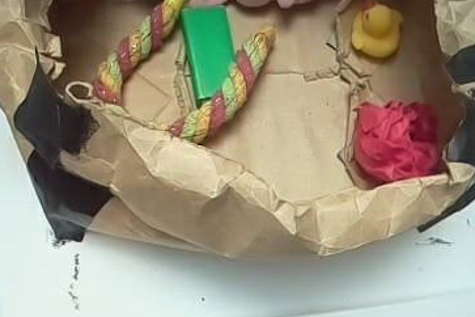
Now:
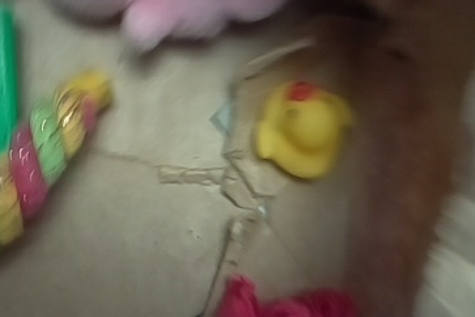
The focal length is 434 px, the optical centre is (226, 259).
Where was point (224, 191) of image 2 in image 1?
[342, 77]
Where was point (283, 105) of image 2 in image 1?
[361, 17]
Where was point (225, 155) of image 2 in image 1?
[338, 59]
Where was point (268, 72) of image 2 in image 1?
[350, 8]
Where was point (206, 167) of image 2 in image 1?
[328, 67]
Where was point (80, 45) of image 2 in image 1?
[254, 23]
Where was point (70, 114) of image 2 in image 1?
[259, 41]
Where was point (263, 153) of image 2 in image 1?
[357, 47]
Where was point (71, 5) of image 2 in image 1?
[250, 0]
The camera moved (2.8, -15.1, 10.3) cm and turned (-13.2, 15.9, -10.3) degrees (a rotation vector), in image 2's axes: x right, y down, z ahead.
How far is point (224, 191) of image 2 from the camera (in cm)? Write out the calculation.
Match in image 1: (342, 77)
Lens distortion: small
With the camera's turn undone = (342, 77) rotated by (13.2, -15.9, 10.3) degrees = (268, -27)
Shift in y = -27 - 191 = -218 px
Pixels from centre = -27 - 259 = -286 px
Depth = (focal length * move down - pixels from centre * move ahead) / shift = (434 * (-15.1) - (-286) * 10.3) / (-218) = (-6553.4 - (-2945.8)) / (-218) = -3607.6 / (-218) = 16.5 cm
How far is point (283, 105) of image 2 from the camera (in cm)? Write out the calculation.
Match in image 1: (361, 17)
Lens distortion: too large to triangulate
Depth by eye ≈ 14.3 cm
